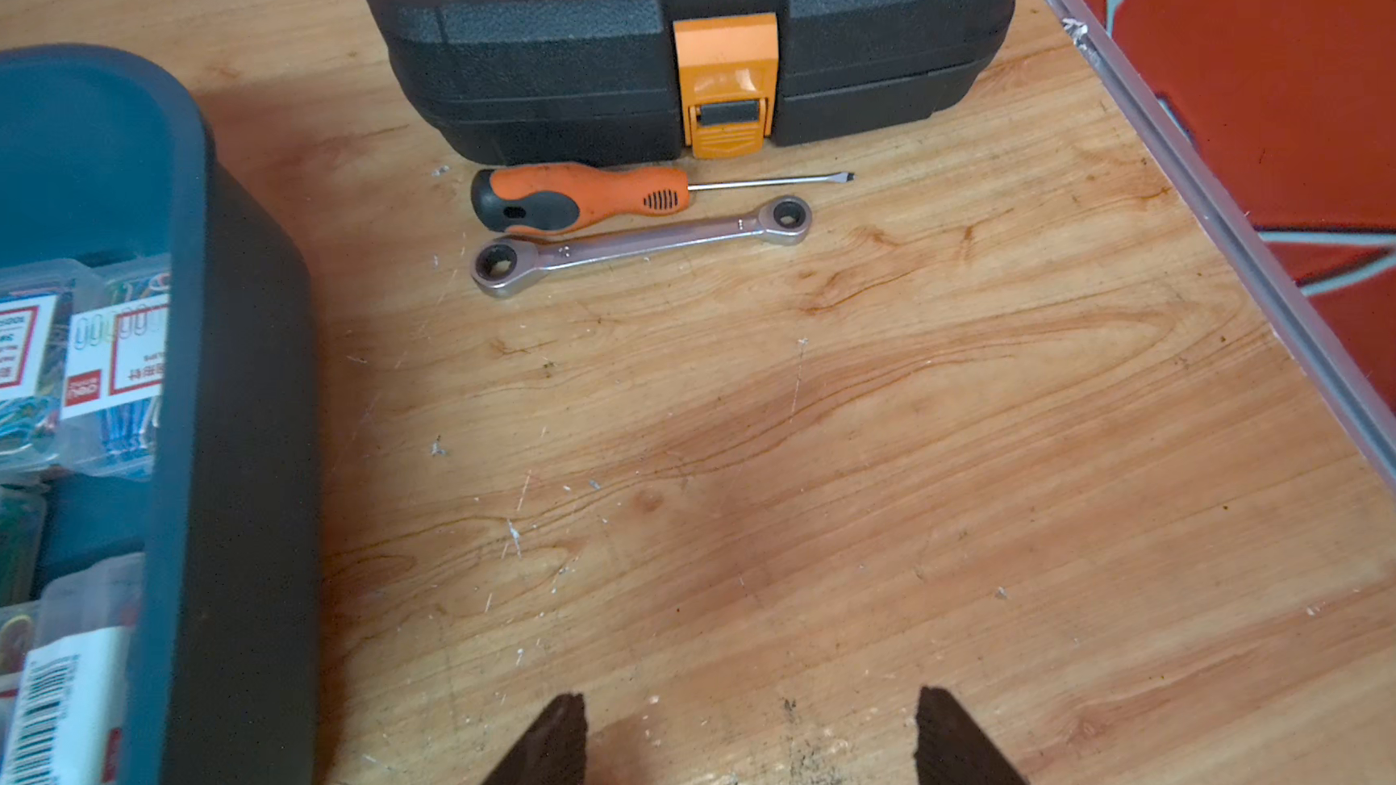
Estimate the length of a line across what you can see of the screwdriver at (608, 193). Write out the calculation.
Actual size ≈ 15.9 cm
Opposite edges: (473, 205), (853, 174)
Size in pixels = sqrt((853 - 473)^2 + (205 - 174)^2) = 381 px
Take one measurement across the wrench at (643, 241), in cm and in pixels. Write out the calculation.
Actual size ≈ 14.0 cm
Opposite edges: (472, 273), (810, 211)
Size in pixels = sqrt((810 - 472)^2 + (273 - 211)^2) = 344 px
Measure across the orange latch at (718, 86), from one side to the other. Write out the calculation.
Actual size ≈ 3.6 cm
Opposite edges: (680, 90), (775, 82)
Size in pixels = sqrt((775 - 680)^2 + (90 - 82)^2) = 95 px
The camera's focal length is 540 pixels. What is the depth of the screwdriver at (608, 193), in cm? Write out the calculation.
Distance = focal length * actual size / size in pixels = 540 * 15.9 / 381 = 22.5 cm
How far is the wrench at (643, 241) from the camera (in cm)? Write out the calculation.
Distance = focal length * actual size / size in pixels = 540 * 14.0 / 344 = 22.0 cm
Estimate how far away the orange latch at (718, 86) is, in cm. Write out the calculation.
Distance = focal length * actual size / size in pixels = 540 * 3.6 / 95 = 20.5 cm
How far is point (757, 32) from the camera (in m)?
0.19
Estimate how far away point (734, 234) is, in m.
0.23
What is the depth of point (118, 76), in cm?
15.9
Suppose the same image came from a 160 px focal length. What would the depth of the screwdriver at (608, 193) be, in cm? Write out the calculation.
Distance = focal length * actual size / size in pixels = 160 * 15.9 / 381 = 6.7 cm
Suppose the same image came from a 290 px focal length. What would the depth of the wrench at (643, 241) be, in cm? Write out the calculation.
Distance = focal length * actual size / size in pixels = 290 * 14.0 / 344 = 11.8 cm
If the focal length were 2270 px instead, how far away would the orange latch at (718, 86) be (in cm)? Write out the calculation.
Distance = focal length * actual size / size in pixels = 2270 * 3.6 / 95 = 86.0 cm
